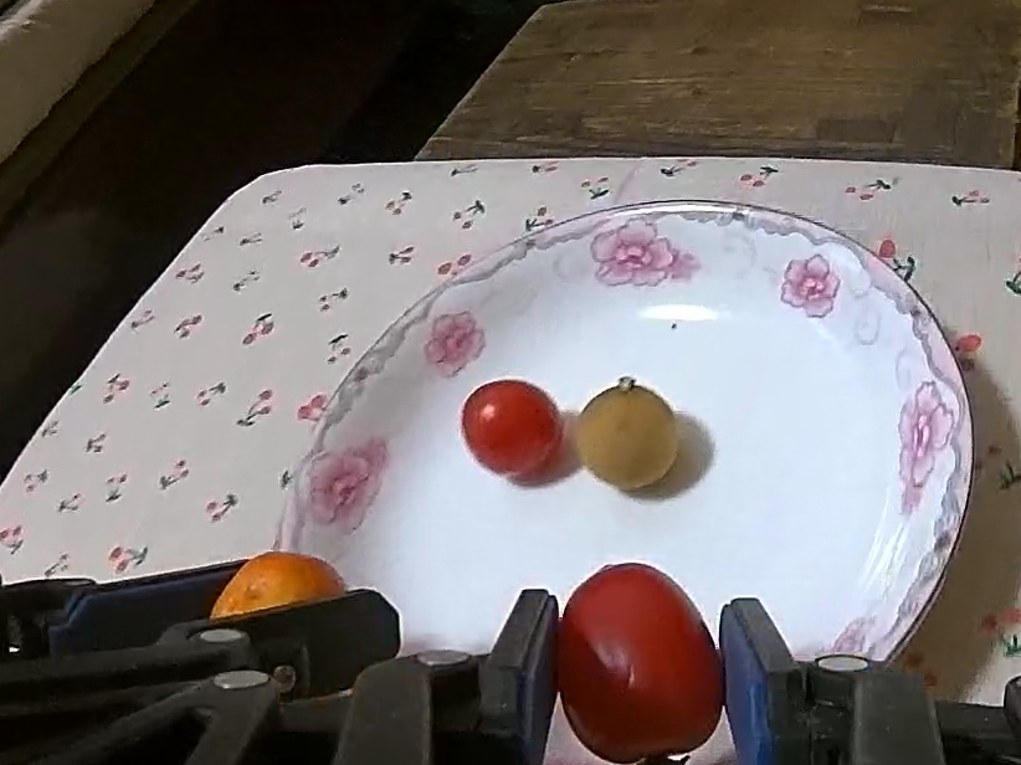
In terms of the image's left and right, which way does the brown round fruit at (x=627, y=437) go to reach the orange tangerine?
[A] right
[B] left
[B] left
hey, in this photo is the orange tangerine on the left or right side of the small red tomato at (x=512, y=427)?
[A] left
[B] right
[A] left
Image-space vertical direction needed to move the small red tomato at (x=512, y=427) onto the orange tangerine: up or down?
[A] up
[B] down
[B] down
